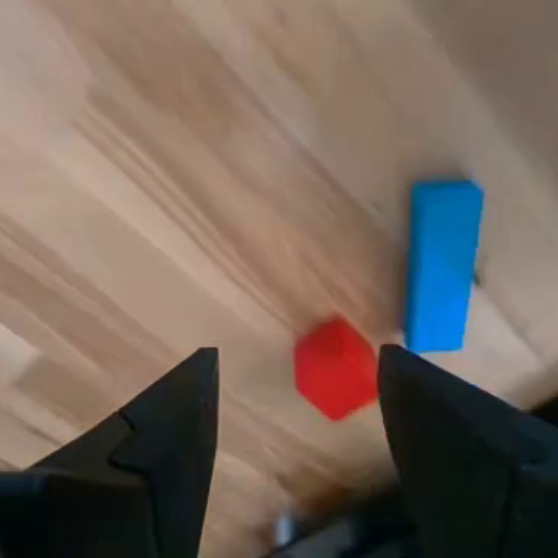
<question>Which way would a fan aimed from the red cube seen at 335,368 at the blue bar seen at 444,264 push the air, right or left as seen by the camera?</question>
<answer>Right</answer>
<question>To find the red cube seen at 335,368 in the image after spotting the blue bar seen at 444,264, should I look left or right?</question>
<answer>Left</answer>
